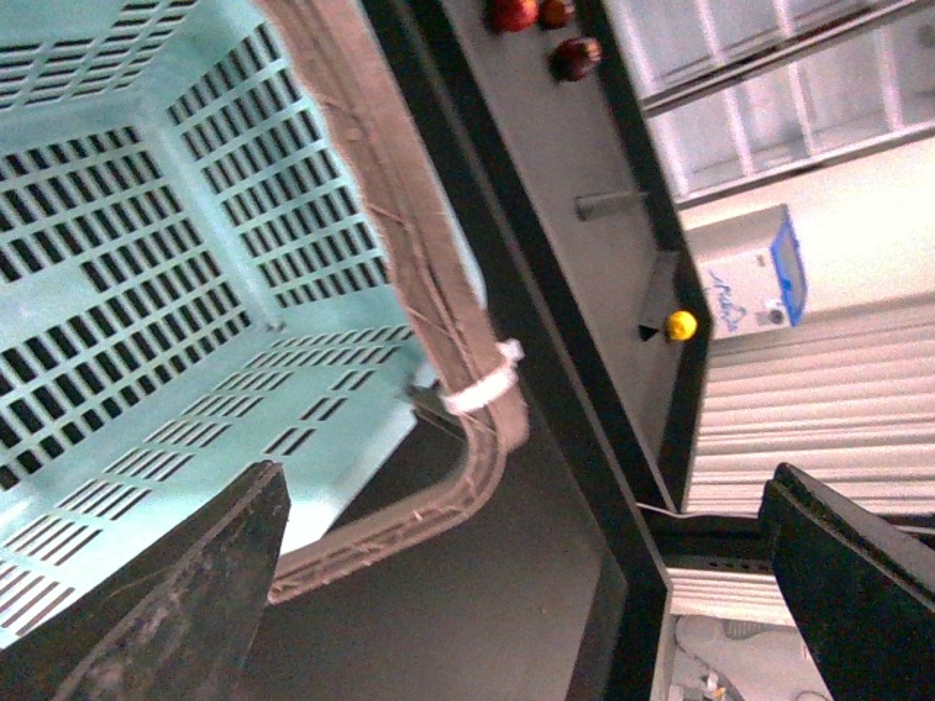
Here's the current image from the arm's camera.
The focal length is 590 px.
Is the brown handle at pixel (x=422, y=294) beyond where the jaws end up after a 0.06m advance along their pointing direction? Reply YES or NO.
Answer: YES
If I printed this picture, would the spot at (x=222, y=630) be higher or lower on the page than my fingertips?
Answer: lower
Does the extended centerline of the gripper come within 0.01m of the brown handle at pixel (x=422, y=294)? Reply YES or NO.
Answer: NO
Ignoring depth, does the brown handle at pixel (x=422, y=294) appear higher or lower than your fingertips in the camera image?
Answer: higher
